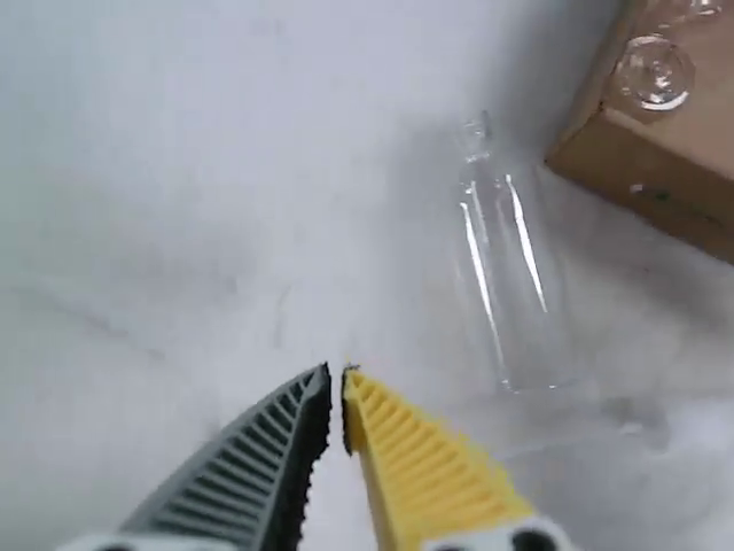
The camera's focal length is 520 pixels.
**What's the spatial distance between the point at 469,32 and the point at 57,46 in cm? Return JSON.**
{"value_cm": 18.1}

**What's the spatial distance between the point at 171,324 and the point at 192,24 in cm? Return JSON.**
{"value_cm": 13.1}

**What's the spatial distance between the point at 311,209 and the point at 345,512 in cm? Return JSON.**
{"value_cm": 12.3}

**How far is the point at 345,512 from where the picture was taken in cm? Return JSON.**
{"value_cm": 20.6}

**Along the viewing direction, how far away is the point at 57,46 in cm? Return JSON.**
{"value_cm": 22.6}

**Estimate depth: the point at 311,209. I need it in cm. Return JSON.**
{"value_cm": 21.9}

